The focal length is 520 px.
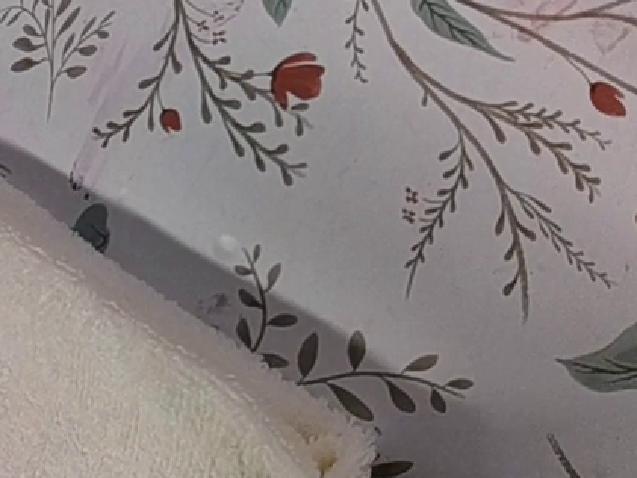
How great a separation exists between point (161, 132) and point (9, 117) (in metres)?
0.06

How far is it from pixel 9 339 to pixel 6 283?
0.01 m

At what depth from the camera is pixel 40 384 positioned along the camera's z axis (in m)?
0.10

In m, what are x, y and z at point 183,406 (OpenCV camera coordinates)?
(-0.025, 0.031, 0.091)

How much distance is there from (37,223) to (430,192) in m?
0.09

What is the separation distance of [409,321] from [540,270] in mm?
26

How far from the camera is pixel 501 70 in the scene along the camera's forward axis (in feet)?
0.30

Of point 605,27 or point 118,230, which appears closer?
point 605,27

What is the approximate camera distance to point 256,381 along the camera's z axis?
0.09 meters

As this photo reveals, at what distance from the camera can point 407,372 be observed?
0.308 ft

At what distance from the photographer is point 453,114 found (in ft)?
0.31

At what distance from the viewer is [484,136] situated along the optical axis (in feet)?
0.30

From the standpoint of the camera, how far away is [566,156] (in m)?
0.09

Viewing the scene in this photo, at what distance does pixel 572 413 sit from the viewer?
3.33 inches

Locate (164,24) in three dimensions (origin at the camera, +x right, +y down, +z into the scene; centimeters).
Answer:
(-3.7, -5.1, 11.3)

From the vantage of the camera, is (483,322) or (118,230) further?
(118,230)

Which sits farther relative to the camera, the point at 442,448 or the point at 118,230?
the point at 118,230

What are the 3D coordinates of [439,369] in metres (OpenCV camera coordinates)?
(0.022, 0.024, 0.092)

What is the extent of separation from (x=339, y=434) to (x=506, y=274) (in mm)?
42

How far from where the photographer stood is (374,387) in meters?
0.10

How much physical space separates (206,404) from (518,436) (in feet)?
0.19
